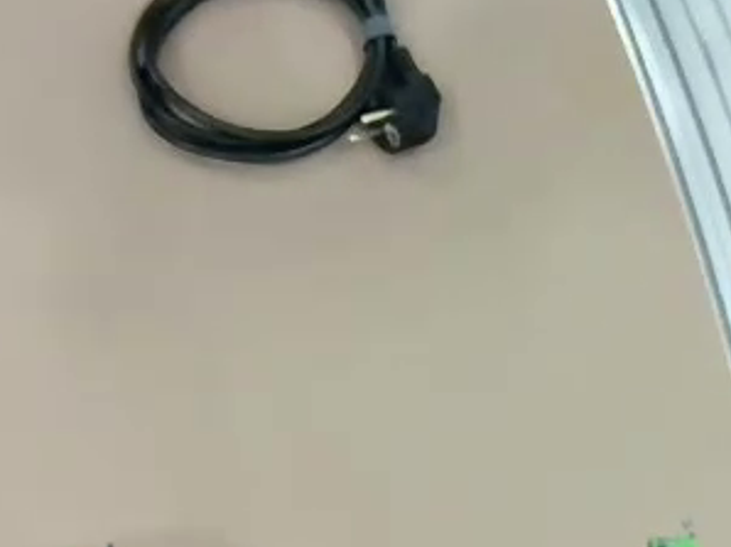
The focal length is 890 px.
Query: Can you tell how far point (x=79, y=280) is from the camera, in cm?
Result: Estimated at 47.6 centimeters.
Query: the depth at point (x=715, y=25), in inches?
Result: 27.5 inches or so.
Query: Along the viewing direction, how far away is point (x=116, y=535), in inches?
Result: Around 17.0 inches.
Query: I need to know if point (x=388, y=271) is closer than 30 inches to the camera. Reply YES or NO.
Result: YES
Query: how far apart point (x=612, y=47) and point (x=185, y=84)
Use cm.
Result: It comes to 25.6 centimeters.
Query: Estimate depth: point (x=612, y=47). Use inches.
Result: 20.5 inches from the camera.
